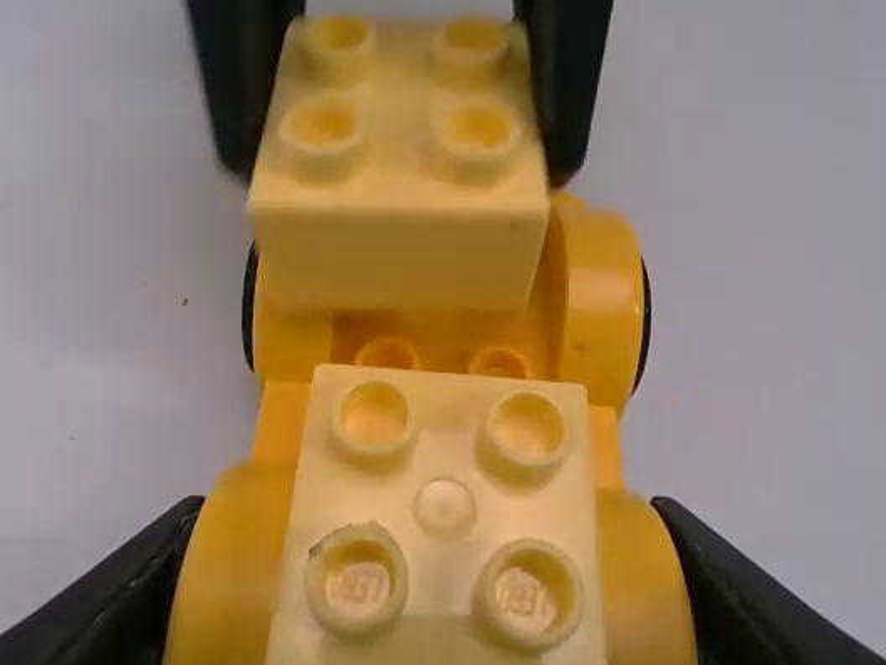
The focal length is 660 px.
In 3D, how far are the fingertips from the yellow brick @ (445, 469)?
Something like 3.1 cm.
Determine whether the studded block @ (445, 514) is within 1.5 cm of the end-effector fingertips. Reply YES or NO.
NO.
